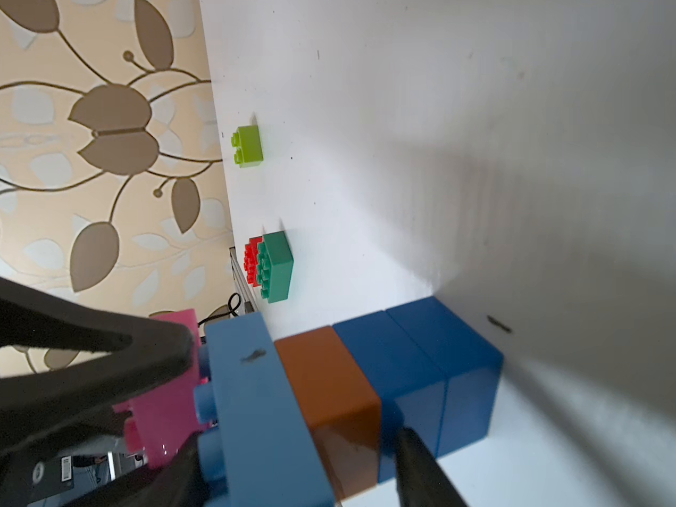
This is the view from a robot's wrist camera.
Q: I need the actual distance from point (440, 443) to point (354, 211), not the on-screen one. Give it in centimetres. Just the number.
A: 8.9
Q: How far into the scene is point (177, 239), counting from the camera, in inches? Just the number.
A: 31.6
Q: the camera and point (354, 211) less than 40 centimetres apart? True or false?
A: True.
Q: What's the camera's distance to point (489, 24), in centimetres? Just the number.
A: 8.3
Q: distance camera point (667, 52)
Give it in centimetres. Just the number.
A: 5.9
